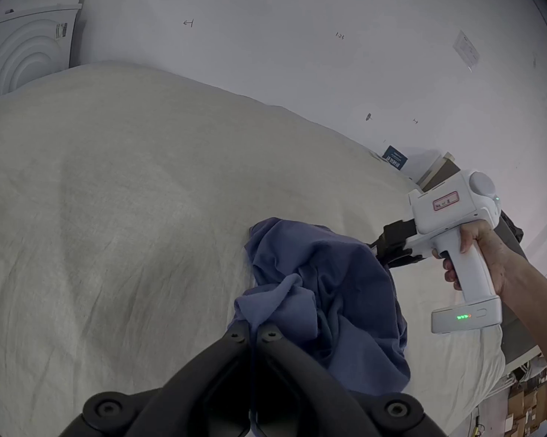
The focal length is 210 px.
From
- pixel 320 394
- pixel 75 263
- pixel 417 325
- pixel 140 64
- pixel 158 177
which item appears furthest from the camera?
pixel 140 64

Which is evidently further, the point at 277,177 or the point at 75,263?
the point at 277,177

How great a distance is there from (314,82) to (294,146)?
54.0 cm

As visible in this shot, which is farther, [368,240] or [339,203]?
[339,203]

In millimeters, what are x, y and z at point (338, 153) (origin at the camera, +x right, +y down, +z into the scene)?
(233, -233, 713)

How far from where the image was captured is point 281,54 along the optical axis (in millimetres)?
758

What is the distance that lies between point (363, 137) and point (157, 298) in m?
1.177

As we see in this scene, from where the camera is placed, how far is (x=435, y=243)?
22.6 cm

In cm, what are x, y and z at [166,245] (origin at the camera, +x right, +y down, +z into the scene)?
(-11.4, 2.8, 20.4)

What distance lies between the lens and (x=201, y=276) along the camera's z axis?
20.2 cm

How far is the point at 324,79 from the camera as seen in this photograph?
836mm

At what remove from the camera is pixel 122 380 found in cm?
10.2

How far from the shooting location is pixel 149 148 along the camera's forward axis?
293 mm

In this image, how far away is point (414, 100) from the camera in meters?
0.865

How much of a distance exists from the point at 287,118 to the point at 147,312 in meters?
0.806

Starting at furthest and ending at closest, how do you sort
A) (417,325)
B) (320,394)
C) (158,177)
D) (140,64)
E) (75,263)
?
(140,64)
(417,325)
(158,177)
(75,263)
(320,394)

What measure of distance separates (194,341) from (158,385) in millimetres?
52

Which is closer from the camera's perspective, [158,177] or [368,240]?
[158,177]

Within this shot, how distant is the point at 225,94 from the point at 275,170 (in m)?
0.528

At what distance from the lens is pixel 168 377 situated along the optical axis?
123mm

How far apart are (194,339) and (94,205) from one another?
19.2cm

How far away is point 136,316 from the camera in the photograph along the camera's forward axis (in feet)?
0.473

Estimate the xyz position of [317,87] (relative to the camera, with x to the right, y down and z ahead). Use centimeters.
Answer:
(22.0, -61.7, 86.5)
